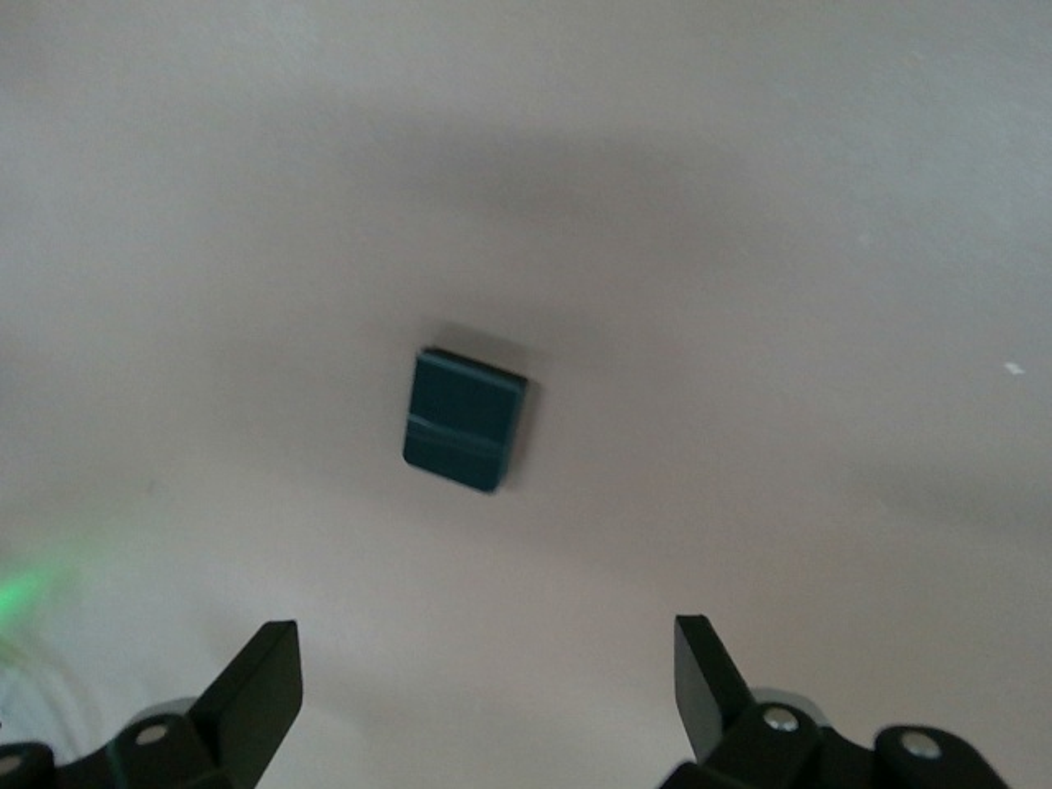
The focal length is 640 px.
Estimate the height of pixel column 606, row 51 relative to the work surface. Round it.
Its height is 0 cm.

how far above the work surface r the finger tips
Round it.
The drop is 24 cm.

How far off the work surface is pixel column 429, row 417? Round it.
Its height is 2 cm.

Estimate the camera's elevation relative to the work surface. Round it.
It's 36 cm up.

